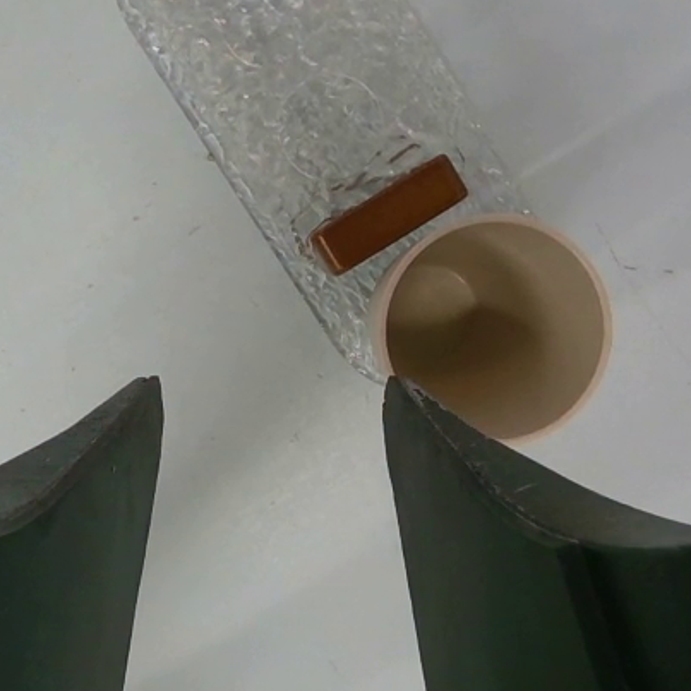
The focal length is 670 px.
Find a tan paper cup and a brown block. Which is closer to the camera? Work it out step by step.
Tan paper cup: pixel (492, 316), depth ~ 30.8 cm
Brown block: pixel (355, 235), depth ~ 24.9 cm
Comparison: 24.9 < 30.8
Closer: brown block
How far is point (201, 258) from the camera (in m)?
0.33
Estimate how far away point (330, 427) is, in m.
0.34
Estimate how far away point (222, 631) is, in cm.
34.2
